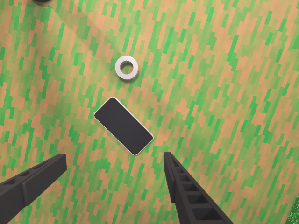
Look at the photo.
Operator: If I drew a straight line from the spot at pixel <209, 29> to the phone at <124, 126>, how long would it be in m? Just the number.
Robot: 0.316
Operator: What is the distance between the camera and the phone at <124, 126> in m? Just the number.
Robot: 0.374
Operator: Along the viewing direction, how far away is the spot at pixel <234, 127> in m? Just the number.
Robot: 0.385
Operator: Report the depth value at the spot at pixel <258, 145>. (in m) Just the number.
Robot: 0.391
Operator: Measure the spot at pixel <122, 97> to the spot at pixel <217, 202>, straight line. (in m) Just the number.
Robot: 0.391
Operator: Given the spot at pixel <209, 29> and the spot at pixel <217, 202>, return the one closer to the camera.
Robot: spot at pixel <209, 29>
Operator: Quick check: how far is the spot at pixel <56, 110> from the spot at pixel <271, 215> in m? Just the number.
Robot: 0.655
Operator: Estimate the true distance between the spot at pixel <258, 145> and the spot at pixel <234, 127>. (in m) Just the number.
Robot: 0.082
